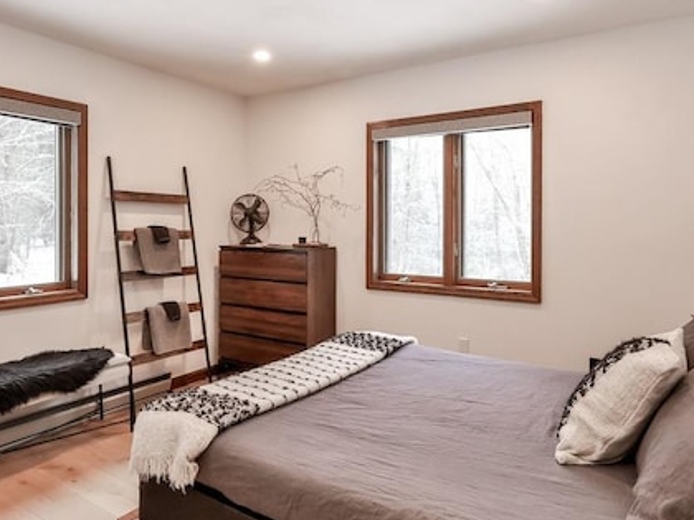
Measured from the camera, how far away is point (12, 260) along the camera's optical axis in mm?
3137

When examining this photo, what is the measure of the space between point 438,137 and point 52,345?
2.96 metres

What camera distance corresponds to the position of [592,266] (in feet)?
10.6

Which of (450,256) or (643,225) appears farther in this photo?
(450,256)

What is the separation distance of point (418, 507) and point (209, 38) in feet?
9.59

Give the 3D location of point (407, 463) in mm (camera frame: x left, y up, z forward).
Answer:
(-181, -613, 1606)

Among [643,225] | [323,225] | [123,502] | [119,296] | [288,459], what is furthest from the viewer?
[323,225]

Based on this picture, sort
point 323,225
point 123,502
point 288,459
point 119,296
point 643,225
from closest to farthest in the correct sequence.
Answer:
point 288,459 < point 123,502 < point 643,225 < point 119,296 < point 323,225

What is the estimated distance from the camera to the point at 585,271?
325cm

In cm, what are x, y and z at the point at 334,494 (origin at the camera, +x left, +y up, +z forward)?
(4, -64, 146)

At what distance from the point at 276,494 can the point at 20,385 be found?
180 centimetres

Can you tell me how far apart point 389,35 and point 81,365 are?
2.67m

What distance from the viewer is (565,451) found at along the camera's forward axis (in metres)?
1.62

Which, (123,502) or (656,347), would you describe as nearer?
(656,347)

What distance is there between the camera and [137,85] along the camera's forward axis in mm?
3695

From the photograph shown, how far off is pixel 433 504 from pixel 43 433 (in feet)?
9.13

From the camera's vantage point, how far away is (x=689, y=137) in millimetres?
2922

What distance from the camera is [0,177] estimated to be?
3041 millimetres

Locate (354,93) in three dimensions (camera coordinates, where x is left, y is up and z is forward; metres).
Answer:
(-0.06, 1.33, 4.06)

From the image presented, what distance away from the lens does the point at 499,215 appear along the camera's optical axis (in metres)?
3.60

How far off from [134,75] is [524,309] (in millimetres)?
3187

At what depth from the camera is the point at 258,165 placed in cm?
461
